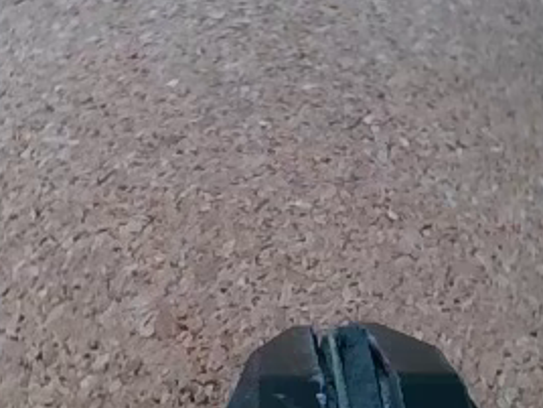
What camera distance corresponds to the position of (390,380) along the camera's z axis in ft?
0.262

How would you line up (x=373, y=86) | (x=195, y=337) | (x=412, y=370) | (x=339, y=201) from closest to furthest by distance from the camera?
(x=412, y=370) < (x=195, y=337) < (x=339, y=201) < (x=373, y=86)

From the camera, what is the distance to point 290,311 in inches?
4.41

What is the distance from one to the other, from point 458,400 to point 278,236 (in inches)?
2.09

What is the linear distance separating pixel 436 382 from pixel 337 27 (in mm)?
106

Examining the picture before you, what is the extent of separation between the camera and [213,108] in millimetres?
144

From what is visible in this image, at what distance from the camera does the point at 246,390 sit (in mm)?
85

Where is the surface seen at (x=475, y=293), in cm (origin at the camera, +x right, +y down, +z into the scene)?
(3.1, 1.4, 11.9)

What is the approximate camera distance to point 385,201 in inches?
5.15

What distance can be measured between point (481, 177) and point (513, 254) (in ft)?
0.059

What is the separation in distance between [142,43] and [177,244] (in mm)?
53

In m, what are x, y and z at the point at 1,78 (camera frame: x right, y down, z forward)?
(-0.047, -0.022, 0.142)

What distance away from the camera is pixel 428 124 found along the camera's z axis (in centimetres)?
14.8

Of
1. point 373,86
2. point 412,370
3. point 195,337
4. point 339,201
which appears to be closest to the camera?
point 412,370

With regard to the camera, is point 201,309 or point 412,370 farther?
point 201,309

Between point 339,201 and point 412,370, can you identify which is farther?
point 339,201

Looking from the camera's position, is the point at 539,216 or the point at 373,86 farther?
the point at 373,86

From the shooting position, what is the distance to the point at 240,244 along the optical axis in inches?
4.73

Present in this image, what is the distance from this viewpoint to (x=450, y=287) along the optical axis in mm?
119

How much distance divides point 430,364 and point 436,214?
5.2 cm

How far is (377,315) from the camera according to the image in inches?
4.46

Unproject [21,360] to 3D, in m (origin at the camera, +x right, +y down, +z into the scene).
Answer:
(-0.032, 0.020, 0.101)
